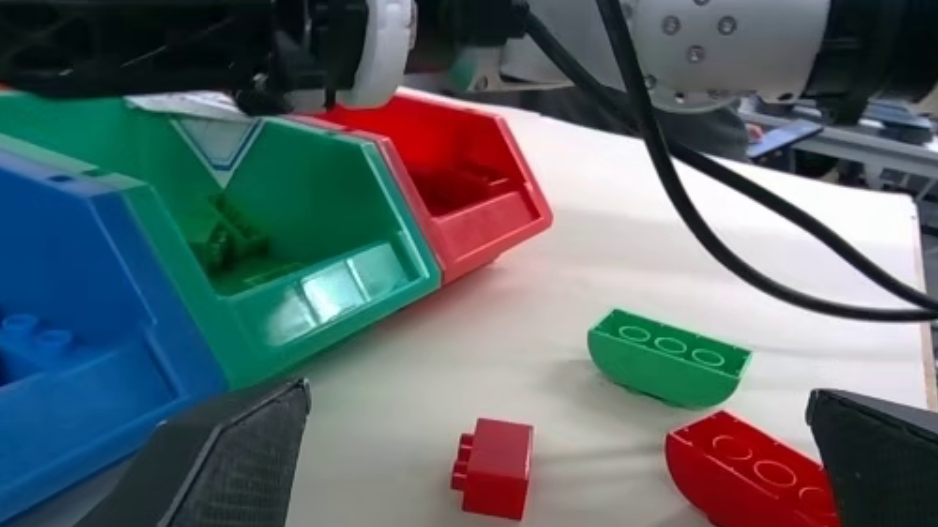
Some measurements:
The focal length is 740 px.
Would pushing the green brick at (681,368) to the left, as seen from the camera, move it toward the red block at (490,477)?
Yes.

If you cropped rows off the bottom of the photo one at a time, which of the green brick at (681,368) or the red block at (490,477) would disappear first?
The red block.

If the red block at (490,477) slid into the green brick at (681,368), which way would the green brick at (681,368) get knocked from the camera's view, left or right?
Right.

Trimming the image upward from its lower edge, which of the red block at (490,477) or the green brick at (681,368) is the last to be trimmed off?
The green brick.

